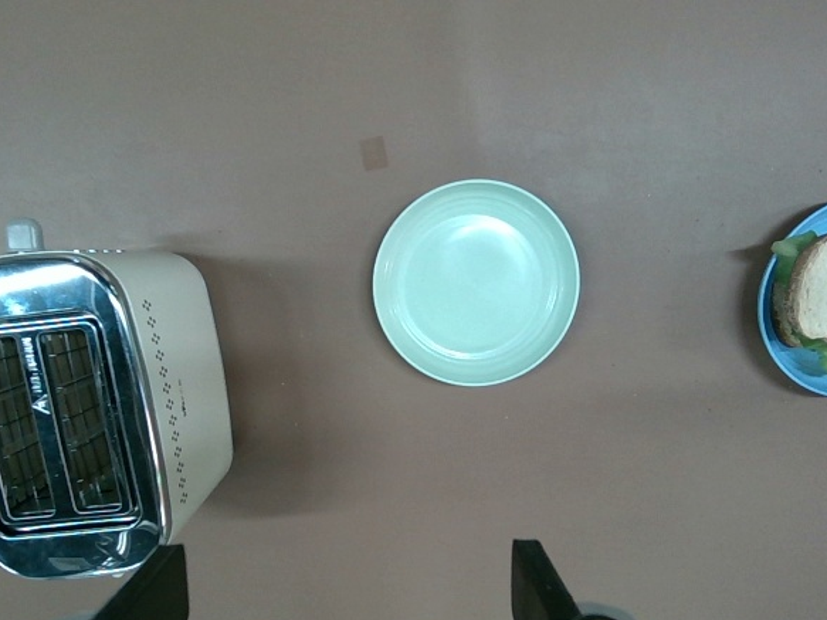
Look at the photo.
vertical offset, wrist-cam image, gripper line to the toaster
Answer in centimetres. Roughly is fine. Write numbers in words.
Up by three centimetres

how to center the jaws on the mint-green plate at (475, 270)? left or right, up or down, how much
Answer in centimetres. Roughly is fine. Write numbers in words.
Right by ten centimetres / up by ten centimetres

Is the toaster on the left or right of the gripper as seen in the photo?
Left

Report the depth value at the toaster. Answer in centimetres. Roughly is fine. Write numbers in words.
Forty-one centimetres

